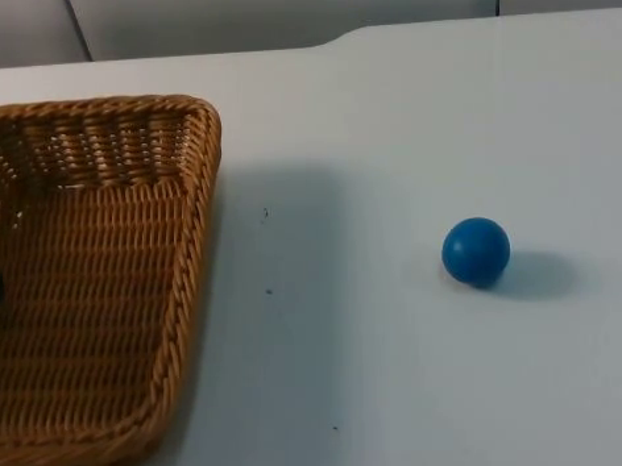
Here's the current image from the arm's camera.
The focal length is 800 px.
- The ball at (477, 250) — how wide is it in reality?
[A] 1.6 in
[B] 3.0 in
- A
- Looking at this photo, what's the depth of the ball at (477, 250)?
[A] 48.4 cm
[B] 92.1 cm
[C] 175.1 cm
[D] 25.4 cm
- A
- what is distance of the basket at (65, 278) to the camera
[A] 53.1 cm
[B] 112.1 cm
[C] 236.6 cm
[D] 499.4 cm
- A
